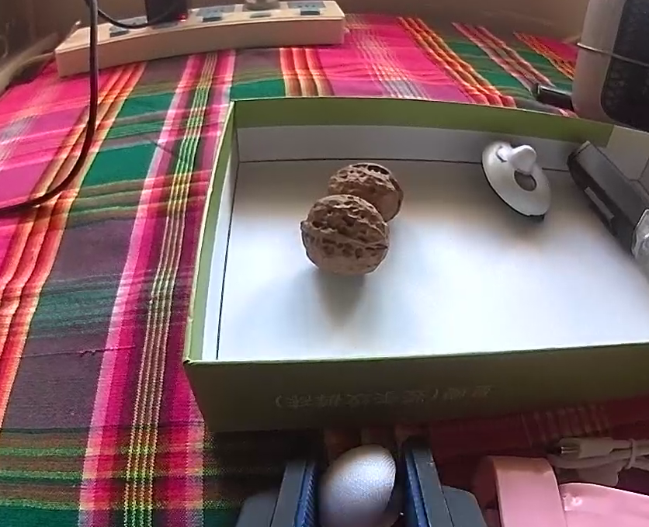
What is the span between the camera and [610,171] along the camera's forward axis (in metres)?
0.201

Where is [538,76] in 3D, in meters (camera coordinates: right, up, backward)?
(0.185, 0.173, -0.374)

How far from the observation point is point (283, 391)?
115 millimetres

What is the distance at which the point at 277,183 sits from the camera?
0.218 meters

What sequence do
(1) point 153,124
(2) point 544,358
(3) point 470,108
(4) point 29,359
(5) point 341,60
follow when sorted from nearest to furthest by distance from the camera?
(2) point 544,358, (4) point 29,359, (3) point 470,108, (1) point 153,124, (5) point 341,60

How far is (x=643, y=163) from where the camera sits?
23.5 centimetres

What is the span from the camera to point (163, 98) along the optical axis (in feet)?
0.976

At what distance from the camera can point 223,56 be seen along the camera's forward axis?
1.174 feet

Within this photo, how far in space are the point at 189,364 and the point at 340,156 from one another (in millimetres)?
152

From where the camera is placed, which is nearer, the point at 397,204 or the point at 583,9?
the point at 397,204

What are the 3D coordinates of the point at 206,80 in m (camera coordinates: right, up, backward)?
(-0.085, 0.133, -0.321)

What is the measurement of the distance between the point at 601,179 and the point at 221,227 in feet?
0.573

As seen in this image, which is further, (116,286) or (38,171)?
(38,171)

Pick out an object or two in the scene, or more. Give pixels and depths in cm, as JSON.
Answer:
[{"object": "small silvery egg", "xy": [357, 492], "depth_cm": 9.6}]

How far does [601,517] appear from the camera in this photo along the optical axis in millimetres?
92

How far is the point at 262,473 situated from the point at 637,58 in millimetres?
323

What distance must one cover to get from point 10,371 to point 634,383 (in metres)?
0.218

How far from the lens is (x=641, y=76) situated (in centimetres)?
25.4
